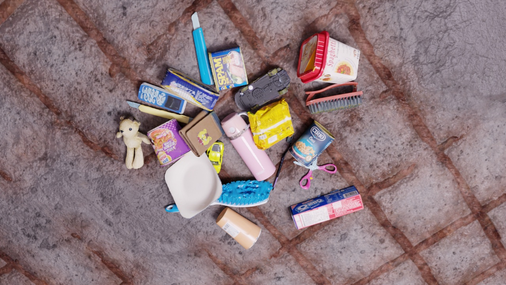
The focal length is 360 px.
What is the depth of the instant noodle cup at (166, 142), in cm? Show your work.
Opposite edges: (160, 124), (176, 160)
Physical size parallel to the image plane ≈ 10.4 cm
Size in the image = √((176 - 160)² + (160 - 124)²) = 39 px
Distance = focal length × physical size / size in the image = 360 × 10.4 / 39 = 96.0 cm
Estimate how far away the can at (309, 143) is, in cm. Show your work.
Opposite edges: (325, 128), (296, 160)
Physical size parallel to the image plane ≈ 11.9 cm
Size in the image = √((325 - 296)² + (160 - 128)²) = 43 px
Distance = focal length × physical size / size in the image = 360 × 11.9 / 43 = 99.6 cm
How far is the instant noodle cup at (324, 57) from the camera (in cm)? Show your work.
Opposite edges: (299, 56), (360, 56)
Physical size parallel to the image plane ≈ 15.1 cm
Size in the image = 360 - 299 = 61 px
Distance = focal length × physical size / size in the image = 360 × 15.1 / 61 = 89.1 cm
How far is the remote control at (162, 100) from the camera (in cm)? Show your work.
Opposite edges: (138, 89), (185, 106)
Physical size parallel to the image plane ≈ 13.2 cm
Size in the image = √((185 - 138)² + (106 - 89)²) = 50 px
Distance = focal length × physical size / size in the image = 360 × 13.2 / 50 = 95.0 cm
